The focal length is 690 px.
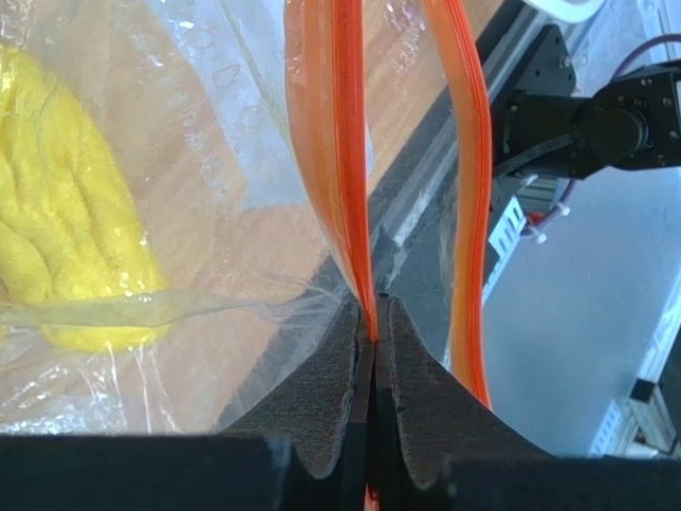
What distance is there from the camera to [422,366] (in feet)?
0.33

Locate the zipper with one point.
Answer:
[327,77]

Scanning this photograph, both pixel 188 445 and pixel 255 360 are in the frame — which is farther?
pixel 255 360

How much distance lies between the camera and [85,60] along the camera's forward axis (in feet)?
0.98

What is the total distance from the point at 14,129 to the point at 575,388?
64.0 cm

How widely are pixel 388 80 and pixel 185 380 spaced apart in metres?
0.22

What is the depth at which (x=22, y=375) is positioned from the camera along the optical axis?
29.9 centimetres

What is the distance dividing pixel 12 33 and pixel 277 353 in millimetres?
225

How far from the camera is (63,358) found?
308mm

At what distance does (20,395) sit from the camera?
0.30m

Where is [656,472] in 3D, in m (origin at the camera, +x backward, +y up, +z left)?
(-0.032, -0.010, -0.015)

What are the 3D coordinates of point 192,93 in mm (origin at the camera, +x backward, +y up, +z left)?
(-341, 80, 73)

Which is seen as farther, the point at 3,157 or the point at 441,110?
the point at 441,110

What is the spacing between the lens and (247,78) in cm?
36.3

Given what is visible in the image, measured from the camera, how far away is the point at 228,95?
356mm

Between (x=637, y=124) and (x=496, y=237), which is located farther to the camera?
(x=496, y=237)

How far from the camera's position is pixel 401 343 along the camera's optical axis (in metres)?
0.11

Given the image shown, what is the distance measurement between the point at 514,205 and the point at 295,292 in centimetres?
24.2
